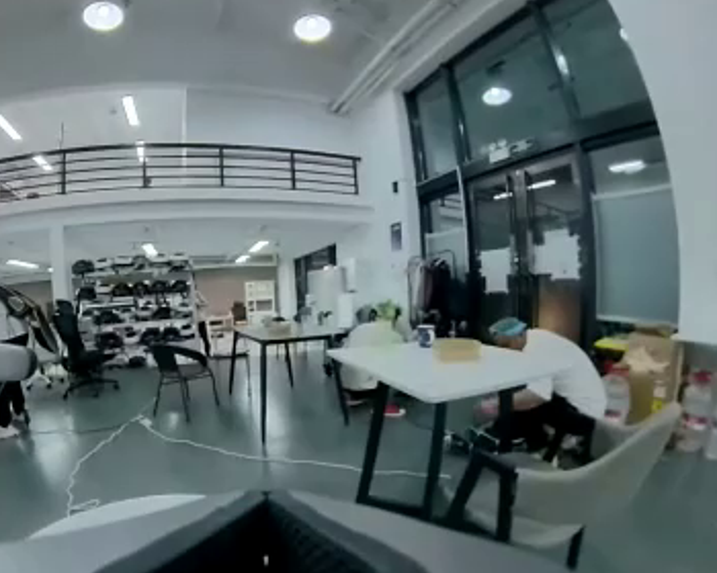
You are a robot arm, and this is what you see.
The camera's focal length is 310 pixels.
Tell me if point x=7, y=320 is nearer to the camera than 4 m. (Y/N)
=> Y
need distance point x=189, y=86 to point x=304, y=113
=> Just about 2.20 m.
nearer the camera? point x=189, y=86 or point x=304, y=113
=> The nearer one is point x=189, y=86.
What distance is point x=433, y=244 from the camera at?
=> Roughly 5.06 m from the viewpoint.
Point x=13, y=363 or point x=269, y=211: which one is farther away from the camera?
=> point x=269, y=211
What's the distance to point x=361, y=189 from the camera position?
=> Looks like 6.12 m.
